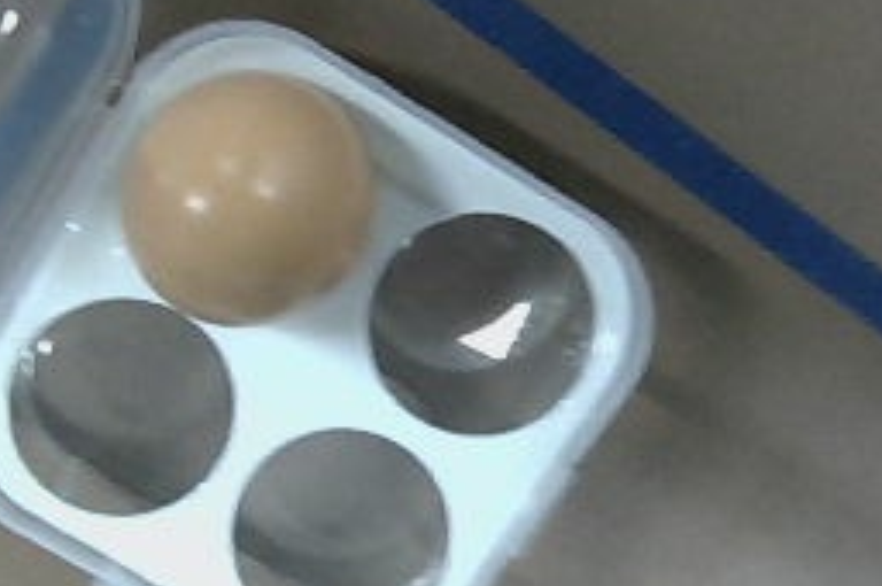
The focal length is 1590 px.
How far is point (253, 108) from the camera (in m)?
0.258
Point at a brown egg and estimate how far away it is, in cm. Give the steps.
Pixel: (246, 191)
Opposite edges: (132, 252), (360, 138)
Span in the image = √((360 − 132)² + (252 − 138)²) = 255 px
True span ≈ 4.2 cm
Depth = focal length × true span / span in the image = 1590 × 4.2 / 255 = 26.2 cm
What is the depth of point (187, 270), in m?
0.257
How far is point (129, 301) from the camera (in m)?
0.283
